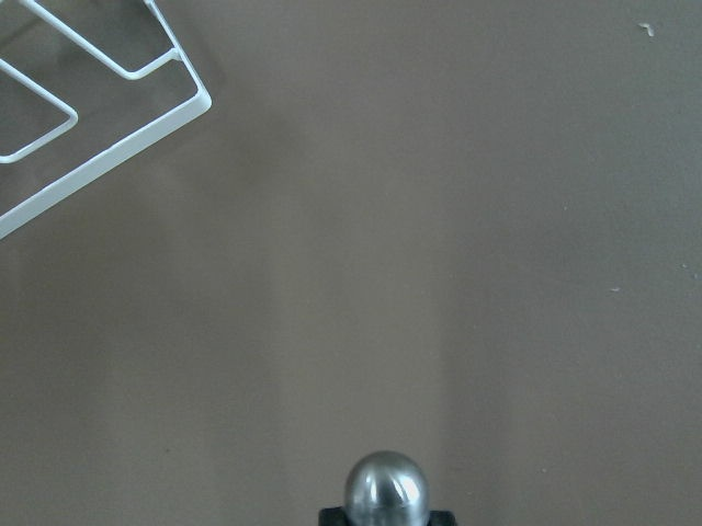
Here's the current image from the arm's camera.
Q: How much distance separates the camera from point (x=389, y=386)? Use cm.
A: roughly 22.9 cm
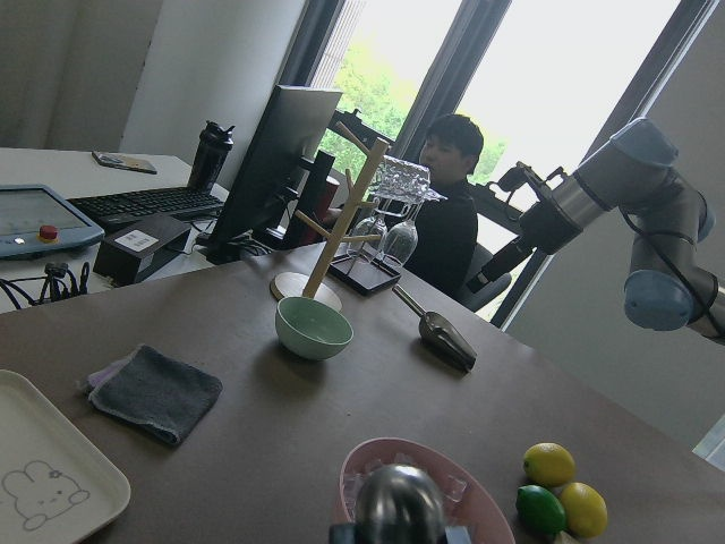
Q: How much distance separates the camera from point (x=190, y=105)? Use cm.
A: roughly 249.8 cm
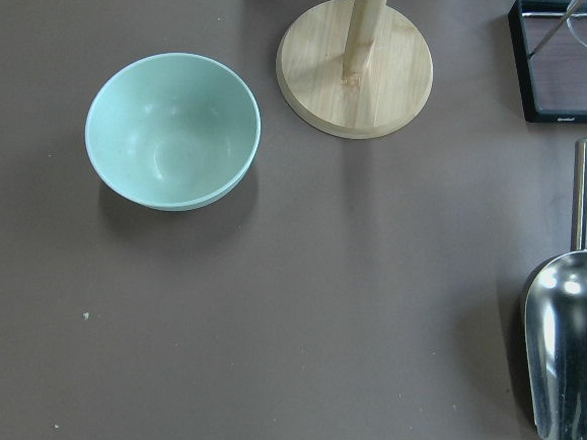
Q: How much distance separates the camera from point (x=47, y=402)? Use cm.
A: roughly 35.5 cm
